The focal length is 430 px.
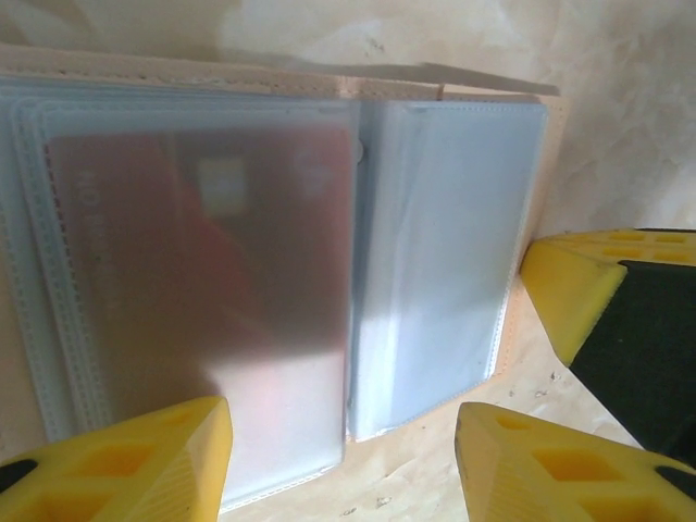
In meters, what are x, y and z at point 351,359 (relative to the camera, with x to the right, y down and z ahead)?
(0.003, 0.025, 0.114)

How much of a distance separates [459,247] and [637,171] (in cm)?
11.1

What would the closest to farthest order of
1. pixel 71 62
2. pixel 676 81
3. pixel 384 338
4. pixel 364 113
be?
pixel 71 62 < pixel 364 113 < pixel 384 338 < pixel 676 81

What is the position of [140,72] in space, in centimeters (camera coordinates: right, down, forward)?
(-3.6, -3.5, 7.6)

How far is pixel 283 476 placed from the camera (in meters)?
0.111

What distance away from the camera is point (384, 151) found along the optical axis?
0.099 meters

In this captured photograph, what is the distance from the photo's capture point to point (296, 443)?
10.9 centimetres

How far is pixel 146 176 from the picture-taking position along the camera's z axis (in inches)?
2.82

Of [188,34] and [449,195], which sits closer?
[188,34]

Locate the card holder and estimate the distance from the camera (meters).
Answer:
(435, 250), 0.118 meters

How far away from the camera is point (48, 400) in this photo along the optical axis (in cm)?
8.2

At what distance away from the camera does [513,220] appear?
0.135 meters

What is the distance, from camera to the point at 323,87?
9.5 cm

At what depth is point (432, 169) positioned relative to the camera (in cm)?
10.8

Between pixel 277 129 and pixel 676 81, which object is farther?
pixel 676 81

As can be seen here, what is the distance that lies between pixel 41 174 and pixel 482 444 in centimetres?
8.8

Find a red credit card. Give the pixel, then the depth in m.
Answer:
[208,250], 0.081 m

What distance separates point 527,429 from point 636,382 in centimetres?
6.4
